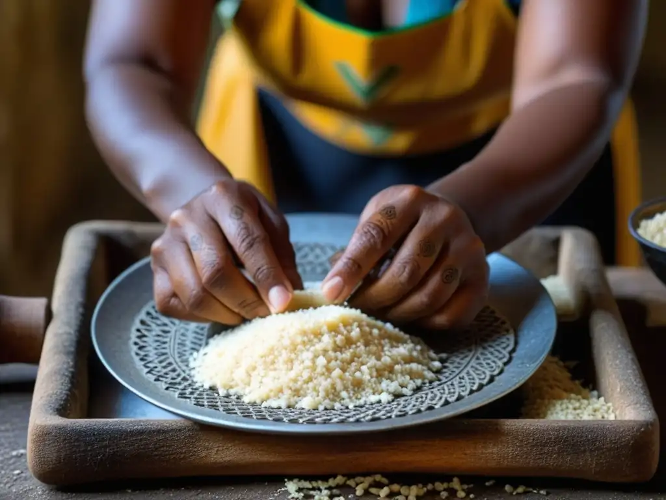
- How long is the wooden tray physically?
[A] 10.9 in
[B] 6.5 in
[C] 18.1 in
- C
